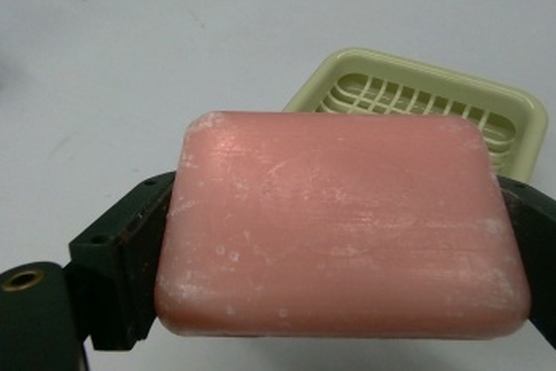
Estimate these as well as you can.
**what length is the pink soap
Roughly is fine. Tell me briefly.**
The object referred to as the pink soap is roughly 3 in long.

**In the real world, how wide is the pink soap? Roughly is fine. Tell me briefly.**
The physical width of the pink soap comes out to 2 in.

